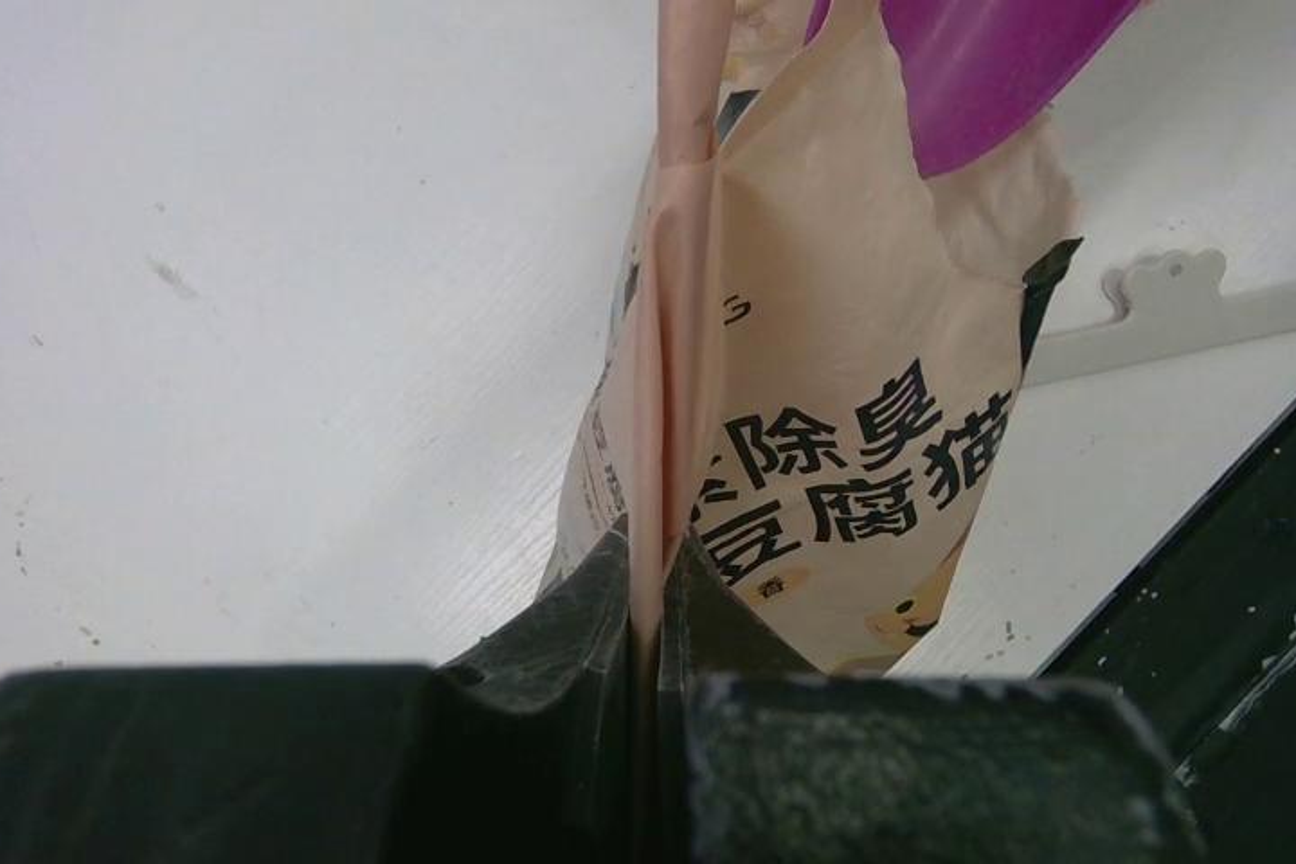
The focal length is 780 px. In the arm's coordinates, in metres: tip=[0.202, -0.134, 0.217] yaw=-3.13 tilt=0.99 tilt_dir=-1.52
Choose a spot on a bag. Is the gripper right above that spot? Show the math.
Bag: pixel (827, 305)
Going straight down, the gripper lands at: (712, 525)
Offset right in the image ≈ 0.030 m
Offset up in the image ≈ 0.041 m
Image right, in the arm's axes = (cos(yaw), sin(yaw)) = (cos(-3.13), sin(-3.13)) = (-1.000, -0.012)
Image up, in the arm's axes = (-sin(yaw), cos(yaw)) = (0.012, -1.000)
Move = offset right * image right + offset up * image up = 0.030 * (-1.000, -0.012) + 0.041 * (0.012, -1.000) = (-0.030, -0.041) m
Goal = tip + move = (0.202, -0.134) + (-0.030, -0.041) = (0.172, -0.175) m
Distance to move = sqrt((-0.030)^2 + (-0.041)^2) = 0.051 m
Lined up (within 0.02 m)? 0.051 >= 0.02, so no
